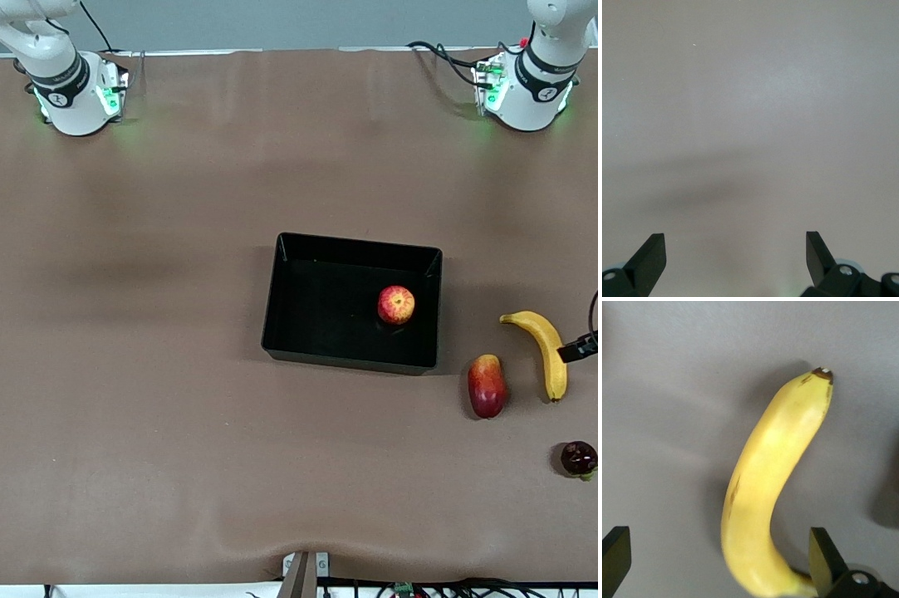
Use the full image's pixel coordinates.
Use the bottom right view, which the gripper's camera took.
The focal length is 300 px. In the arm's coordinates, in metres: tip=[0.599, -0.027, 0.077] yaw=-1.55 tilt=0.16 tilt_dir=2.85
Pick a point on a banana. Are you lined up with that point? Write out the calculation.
Banana: pixel (769, 488)
Spot straight below the gripper: (727, 500)
Error right in the image ~ 0.028 m
Error up in the image ~ 0.011 m
Image right, in the arm's axes = (cos(yaw), sin(yaw)) = (cos(-1.55), sin(-1.55)) = (0.021, -1.000)
Image up, in the arm's axes = (-sin(yaw), cos(yaw)) = (1.000, 0.021)
Move = error right * image right + error up * image up = 0.028 * (0.021, -1.000) + 0.011 * (1.000, 0.021) = (0.012, -0.028) m
Goal = tip + move = (0.599, -0.027) + (0.012, -0.028) = (0.611, -0.055) m
Distance to move = sqrt(0.012**2 + (-0.028)**2) = 0.030 m
Lined up (within 0.02 m)? 0.030 >= 0.02, so no
